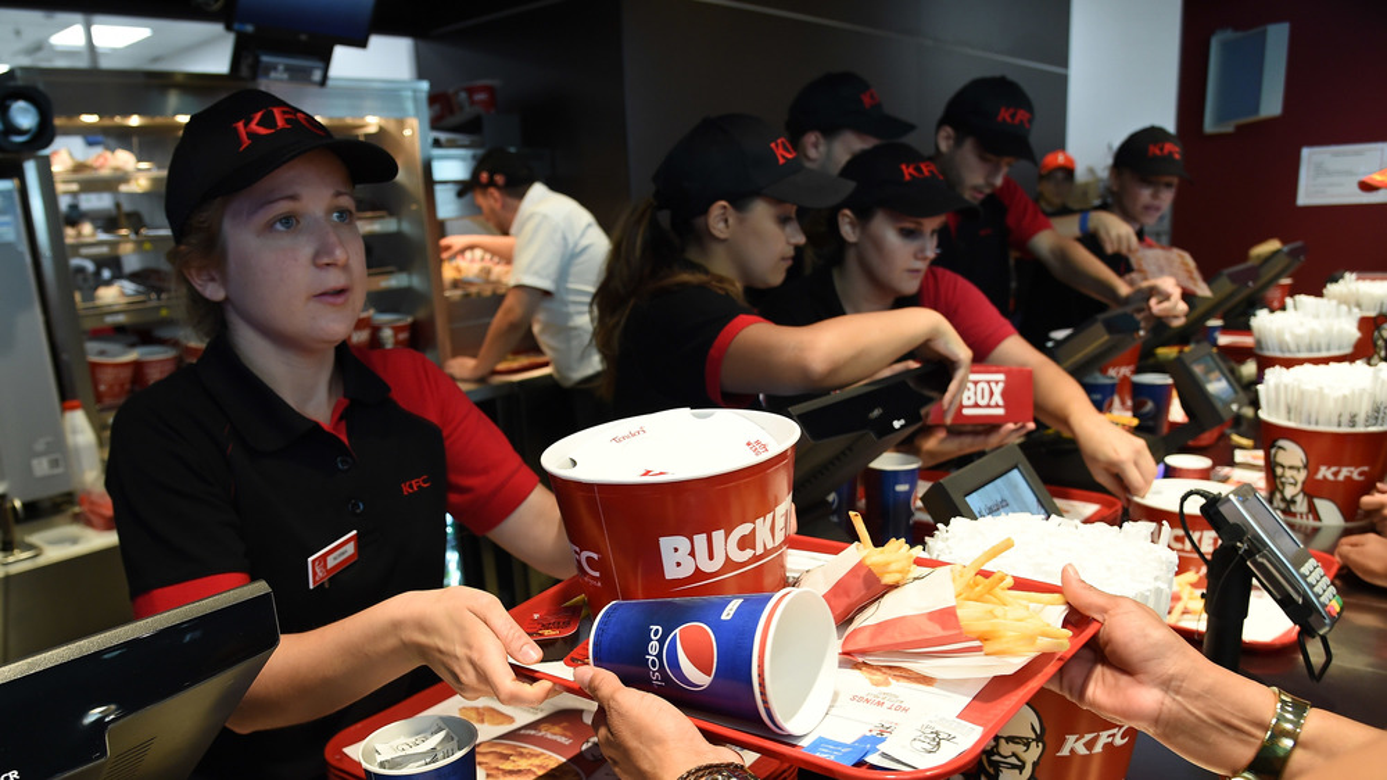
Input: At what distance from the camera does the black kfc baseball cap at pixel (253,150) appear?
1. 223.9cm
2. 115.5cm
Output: 2
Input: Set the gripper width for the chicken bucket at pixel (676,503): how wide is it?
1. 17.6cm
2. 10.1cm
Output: 1
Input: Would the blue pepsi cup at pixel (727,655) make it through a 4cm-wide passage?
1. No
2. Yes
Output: 1
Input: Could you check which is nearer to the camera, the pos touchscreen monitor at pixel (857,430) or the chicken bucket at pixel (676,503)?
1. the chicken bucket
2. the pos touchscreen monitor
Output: 1
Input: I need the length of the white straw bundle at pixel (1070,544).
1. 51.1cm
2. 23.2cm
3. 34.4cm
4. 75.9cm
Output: 2
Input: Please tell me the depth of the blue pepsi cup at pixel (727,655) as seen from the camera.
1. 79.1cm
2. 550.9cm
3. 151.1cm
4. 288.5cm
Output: 1
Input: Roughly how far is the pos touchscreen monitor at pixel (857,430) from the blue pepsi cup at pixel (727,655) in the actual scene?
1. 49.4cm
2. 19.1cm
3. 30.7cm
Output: 1
